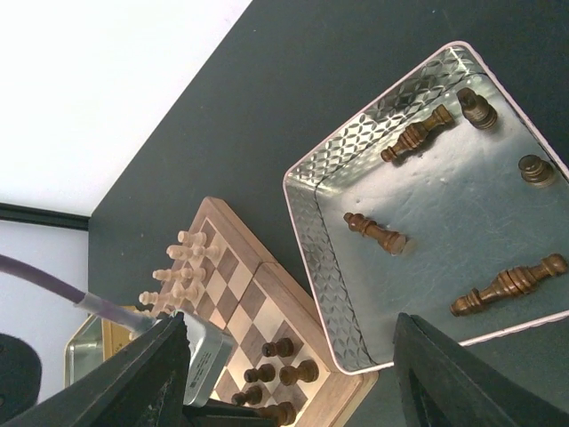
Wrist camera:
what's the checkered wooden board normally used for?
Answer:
It's used for playing board games like chess.
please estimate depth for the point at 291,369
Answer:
26.2cm
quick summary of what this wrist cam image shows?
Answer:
A dark tabletop with a grey metal tray holding several dark brown chess pieces, next to a wooden chessboard with light and dark pieces on it, and black gripper fingers at the bottom edge.
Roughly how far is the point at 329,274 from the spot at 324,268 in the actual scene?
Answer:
0.7cm
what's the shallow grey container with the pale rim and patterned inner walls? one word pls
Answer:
Tray
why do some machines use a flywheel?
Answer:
A flywheel stores rotational energy to keep the machine's speed steady.
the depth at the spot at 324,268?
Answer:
28.9cm
